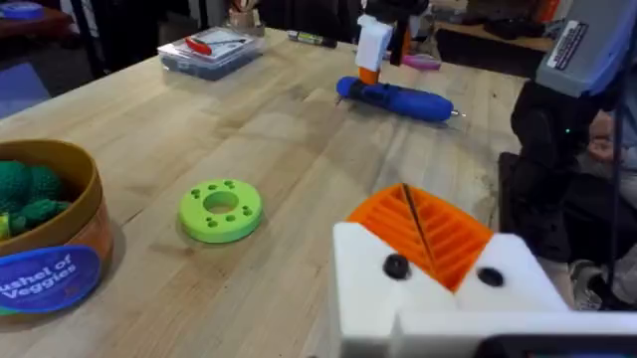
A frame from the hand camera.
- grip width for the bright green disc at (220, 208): 3 inches.
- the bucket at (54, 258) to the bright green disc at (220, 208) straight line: 7 inches.
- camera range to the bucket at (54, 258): 10 inches.
